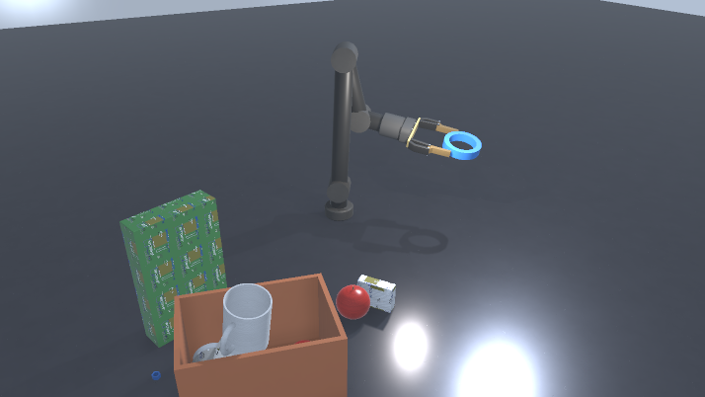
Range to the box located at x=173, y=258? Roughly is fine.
1.1 meters
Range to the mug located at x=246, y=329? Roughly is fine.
0.9 meters
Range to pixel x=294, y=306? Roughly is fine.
1.1 meters
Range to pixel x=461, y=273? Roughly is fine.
1.4 meters
